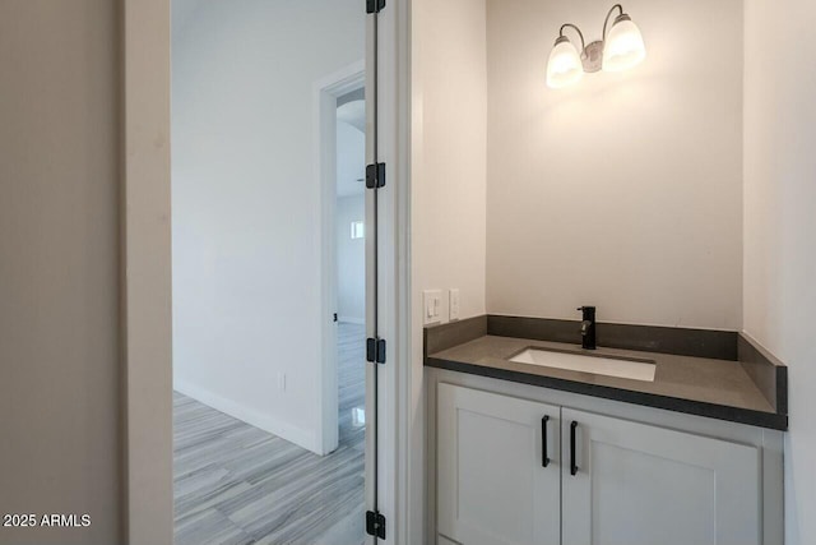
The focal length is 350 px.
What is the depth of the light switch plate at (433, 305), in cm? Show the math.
Opposite edges: (432, 289), (432, 323)
True span ≈ 13.4 cm
Span in the image = 323 − 289 = 34 px
Distance from the camera = focal length × true span ÷ span in the image = 350 × 13.4 ÷ 34 = 137.9 cm
